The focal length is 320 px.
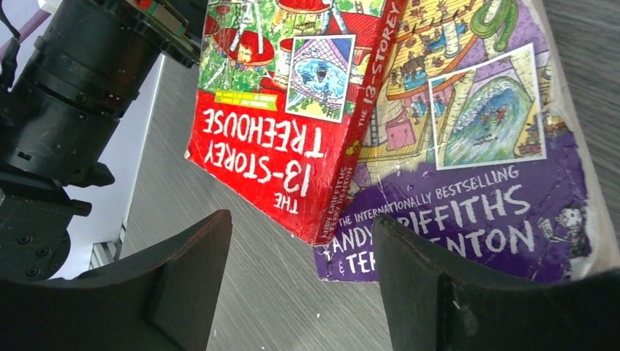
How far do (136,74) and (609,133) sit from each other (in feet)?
0.79

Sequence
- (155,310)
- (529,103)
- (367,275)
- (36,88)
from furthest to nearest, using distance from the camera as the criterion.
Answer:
(36,88)
(367,275)
(529,103)
(155,310)

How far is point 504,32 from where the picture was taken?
11.4 centimetres

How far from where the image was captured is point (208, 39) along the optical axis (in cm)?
21.4

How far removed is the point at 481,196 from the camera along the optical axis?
118 millimetres

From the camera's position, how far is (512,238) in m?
0.11

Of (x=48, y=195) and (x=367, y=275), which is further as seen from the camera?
(x=48, y=195)

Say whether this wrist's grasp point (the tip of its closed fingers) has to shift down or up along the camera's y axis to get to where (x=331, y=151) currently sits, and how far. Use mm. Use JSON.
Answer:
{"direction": "up", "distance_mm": 31}

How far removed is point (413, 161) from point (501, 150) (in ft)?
0.11

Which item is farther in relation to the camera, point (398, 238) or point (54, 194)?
point (54, 194)

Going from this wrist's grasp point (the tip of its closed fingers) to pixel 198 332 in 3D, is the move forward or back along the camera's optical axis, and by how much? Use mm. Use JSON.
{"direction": "back", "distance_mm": 41}

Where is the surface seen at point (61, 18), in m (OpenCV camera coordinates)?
(-0.138, -0.091, 0.177)

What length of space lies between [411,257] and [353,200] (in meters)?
0.06

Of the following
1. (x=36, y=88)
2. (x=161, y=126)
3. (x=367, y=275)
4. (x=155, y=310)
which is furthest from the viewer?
(x=161, y=126)

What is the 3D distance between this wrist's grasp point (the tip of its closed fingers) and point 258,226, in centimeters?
10.6

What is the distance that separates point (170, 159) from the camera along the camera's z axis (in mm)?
340

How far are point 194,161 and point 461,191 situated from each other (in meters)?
0.18

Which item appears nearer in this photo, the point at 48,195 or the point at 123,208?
the point at 48,195

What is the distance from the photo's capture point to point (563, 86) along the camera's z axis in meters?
0.10

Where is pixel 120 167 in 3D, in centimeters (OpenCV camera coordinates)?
(-27.4, -1.7, 46.4)

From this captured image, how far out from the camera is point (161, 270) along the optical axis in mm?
80

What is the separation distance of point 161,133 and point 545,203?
35.1 cm

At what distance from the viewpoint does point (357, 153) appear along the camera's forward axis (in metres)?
0.15

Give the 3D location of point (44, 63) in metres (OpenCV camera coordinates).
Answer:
(-0.148, -0.066, 0.178)

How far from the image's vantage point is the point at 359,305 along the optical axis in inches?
7.44

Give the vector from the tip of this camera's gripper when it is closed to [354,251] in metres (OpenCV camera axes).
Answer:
(0.027, 0.018, 0.008)

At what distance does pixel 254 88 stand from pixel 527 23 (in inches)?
5.12
